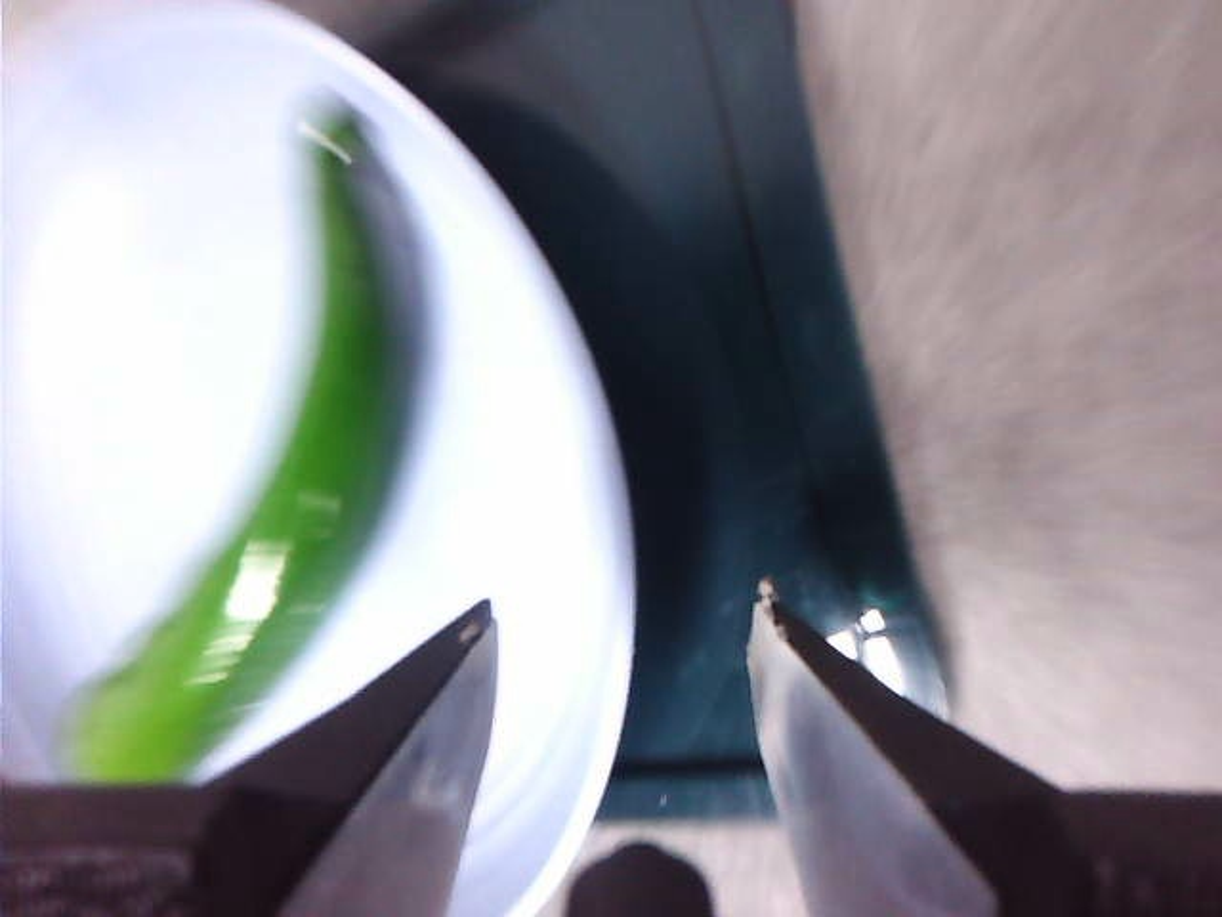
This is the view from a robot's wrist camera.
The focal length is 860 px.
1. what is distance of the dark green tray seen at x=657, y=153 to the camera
~0.150 m
